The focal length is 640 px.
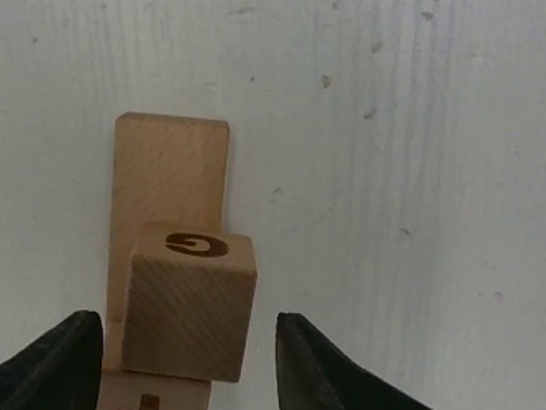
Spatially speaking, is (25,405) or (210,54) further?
(210,54)

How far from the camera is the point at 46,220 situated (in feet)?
0.608

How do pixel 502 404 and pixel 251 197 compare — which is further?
pixel 502 404

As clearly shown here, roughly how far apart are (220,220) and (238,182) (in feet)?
0.056

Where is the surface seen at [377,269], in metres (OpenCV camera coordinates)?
(0.032, 0.020, 0.198)

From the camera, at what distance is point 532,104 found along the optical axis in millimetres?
192

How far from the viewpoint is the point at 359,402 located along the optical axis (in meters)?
0.089

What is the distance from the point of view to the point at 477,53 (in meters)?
0.187

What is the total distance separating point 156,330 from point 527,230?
0.118m

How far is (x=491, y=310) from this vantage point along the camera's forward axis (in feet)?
0.669

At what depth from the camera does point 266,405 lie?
20.4 centimetres

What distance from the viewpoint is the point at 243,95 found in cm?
18.4

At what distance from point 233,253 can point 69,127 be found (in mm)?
64

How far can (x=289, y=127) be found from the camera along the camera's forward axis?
18.7 centimetres

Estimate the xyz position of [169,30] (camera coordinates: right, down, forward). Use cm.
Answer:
(-2.9, -4.8, 17.8)

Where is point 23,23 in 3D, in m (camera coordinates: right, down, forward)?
(-0.069, -0.050, 0.174)

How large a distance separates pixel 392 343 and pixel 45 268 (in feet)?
0.363

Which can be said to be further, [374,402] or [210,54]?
[210,54]

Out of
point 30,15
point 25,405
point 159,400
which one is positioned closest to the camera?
point 25,405

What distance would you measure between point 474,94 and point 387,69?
2.6 cm

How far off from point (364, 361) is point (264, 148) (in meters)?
0.075

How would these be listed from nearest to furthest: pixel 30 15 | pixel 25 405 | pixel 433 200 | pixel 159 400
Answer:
pixel 25 405 < pixel 159 400 < pixel 30 15 < pixel 433 200

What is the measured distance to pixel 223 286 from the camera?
0.145 metres
